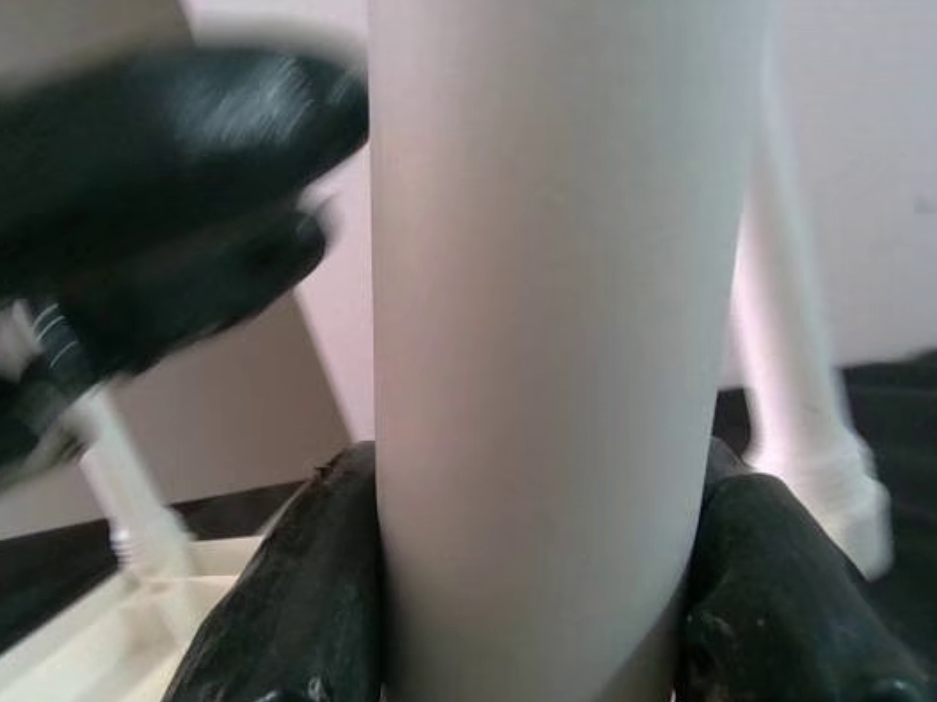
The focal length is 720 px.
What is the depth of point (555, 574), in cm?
6.4
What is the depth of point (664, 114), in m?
0.056
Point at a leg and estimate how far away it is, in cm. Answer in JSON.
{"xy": [550, 343], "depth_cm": 5.9}
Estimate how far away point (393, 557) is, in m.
0.071
